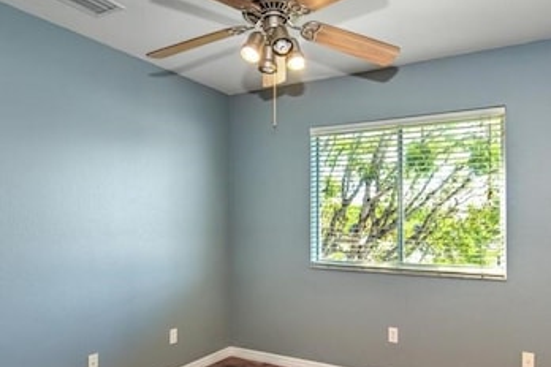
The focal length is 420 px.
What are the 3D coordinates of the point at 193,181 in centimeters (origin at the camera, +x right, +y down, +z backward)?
(-68, 0, -373)

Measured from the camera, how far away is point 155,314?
329cm

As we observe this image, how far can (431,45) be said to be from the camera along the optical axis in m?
2.91

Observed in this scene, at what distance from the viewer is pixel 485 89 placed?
294 cm

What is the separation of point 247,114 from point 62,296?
2.20 m

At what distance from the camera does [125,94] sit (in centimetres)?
322

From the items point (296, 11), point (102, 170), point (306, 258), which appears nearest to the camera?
point (296, 11)

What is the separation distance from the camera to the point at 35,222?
8.54 ft

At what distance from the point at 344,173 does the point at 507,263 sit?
1414mm

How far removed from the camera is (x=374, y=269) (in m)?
3.26

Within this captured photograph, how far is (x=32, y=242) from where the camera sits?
257 cm

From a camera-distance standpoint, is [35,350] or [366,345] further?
[366,345]

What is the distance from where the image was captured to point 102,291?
2923 millimetres

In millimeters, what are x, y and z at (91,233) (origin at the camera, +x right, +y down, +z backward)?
(-1213, 350, -2896)

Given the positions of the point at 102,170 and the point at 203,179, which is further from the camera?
the point at 203,179

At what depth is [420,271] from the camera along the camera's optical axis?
3049 mm

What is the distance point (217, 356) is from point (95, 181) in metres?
1.93

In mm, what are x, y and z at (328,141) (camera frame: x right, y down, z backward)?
(463, -334, -3629)

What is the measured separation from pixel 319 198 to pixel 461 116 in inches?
50.7

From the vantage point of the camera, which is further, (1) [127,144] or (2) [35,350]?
(1) [127,144]

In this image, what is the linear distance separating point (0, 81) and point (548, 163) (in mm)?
3304

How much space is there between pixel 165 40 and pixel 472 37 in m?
1.99

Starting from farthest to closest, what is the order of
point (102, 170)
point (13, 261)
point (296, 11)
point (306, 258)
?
point (306, 258), point (102, 170), point (13, 261), point (296, 11)
